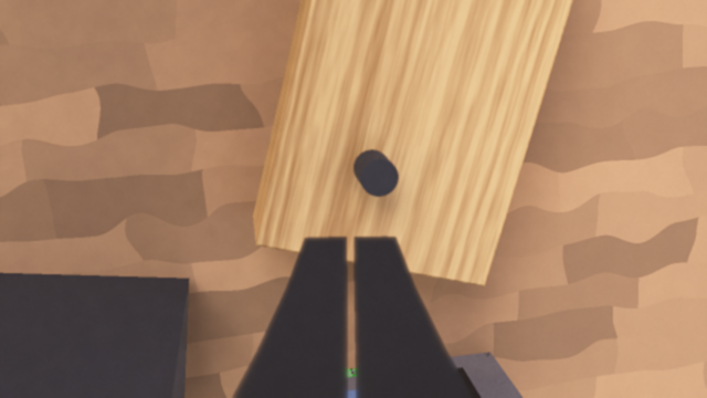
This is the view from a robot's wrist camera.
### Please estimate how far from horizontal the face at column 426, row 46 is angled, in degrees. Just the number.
0

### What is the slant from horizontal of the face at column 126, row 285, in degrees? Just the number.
90

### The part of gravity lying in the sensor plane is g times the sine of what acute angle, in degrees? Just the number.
19

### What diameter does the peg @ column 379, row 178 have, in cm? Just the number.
0.7

